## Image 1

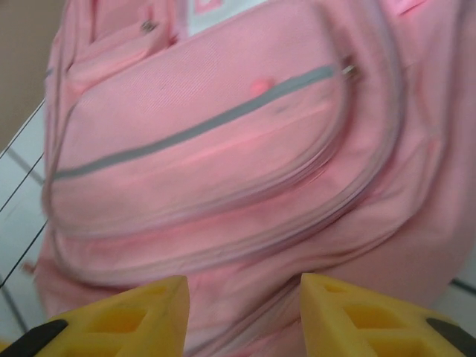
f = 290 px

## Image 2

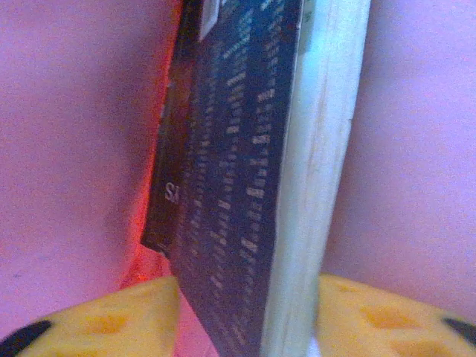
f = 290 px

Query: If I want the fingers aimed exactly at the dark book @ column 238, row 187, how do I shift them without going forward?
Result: 2 millimeters to the left, 25 millimeters up
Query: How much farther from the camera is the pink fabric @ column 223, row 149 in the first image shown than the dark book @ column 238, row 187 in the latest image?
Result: 65 millimeters
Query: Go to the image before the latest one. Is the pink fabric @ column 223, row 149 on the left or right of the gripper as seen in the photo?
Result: Left
